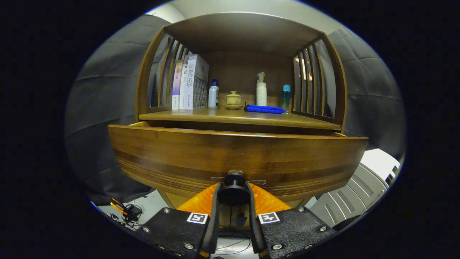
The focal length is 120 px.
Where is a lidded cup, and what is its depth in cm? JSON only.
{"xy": [233, 99], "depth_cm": 42.8}
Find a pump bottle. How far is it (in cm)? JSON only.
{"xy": [261, 90], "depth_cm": 44.9}
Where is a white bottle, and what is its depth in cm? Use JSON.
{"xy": [213, 94], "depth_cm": 42.2}
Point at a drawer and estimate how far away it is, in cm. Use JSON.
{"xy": [237, 154], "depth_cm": 13.6}
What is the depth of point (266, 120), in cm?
22.0
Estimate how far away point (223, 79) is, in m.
0.51
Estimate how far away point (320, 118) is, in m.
0.30
